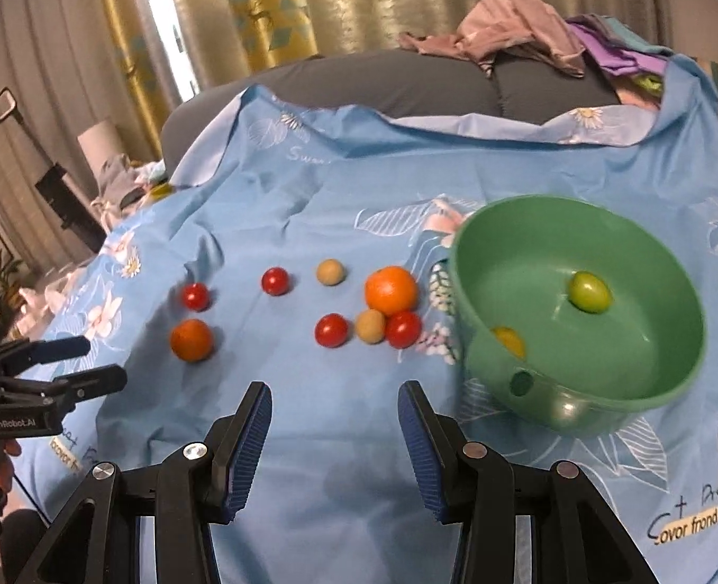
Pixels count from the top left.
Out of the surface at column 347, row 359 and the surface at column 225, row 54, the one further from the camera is the surface at column 225, row 54.
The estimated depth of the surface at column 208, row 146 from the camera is 0.600 m.
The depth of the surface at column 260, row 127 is 0.568 m.
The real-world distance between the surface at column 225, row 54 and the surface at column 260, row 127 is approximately 0.593 m.
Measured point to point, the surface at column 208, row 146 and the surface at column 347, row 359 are 0.593 m apart.
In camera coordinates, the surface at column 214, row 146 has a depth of 0.602 m.
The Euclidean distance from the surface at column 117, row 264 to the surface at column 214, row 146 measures 0.330 m.
